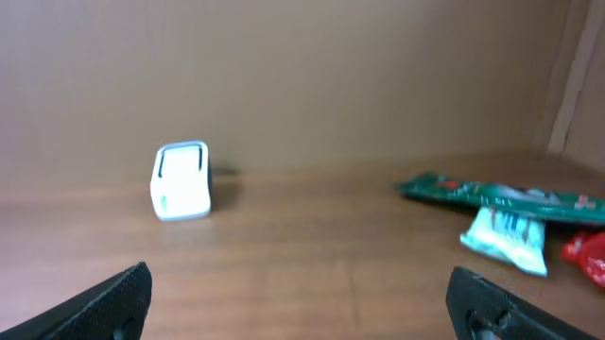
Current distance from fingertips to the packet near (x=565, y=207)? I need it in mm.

413

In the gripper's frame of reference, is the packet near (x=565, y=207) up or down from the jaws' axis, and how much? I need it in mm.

120 down

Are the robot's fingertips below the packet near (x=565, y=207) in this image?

yes

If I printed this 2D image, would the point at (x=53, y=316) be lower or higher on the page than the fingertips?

lower

